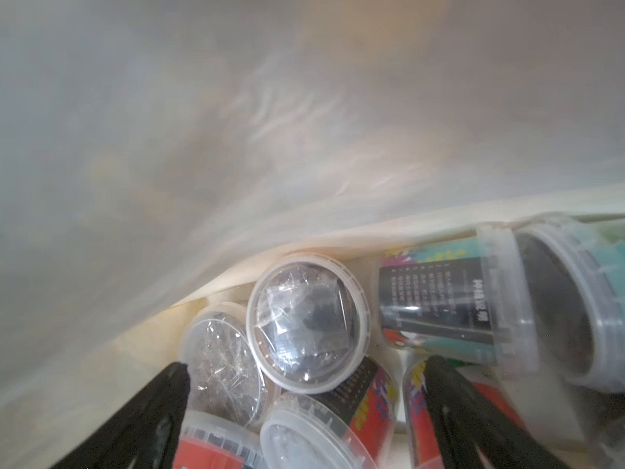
Q: Is the spot at pixel (431, 295) or is the spot at pixel (169, 407) the farther one from the camera? Answer in a sentence.
A: For the spot at pixel (431, 295) versus the spot at pixel (169, 407), the deeper object is the spot at pixel (431, 295).
Q: distance from camera to the spot at pixel (448, 285) in mm? Answer in a sentence.
A: In this image, the depth of the spot at pixel (448, 285) is roughly 128 mm.
Q: Which is nearer to the camera, would you say: the spot at pixel (288, 419) or the spot at pixel (506, 426)? Answer in a sentence.
A: Depth-wise, of the spot at pixel (288, 419) and the spot at pixel (506, 426), the nearer is the spot at pixel (506, 426).
Q: If I'm looking through this camera, how far away is the spot at pixel (449, 293) in mm? Answer in a sentence.
A: In this image, the depth of the spot at pixel (449, 293) is roughly 127 mm.
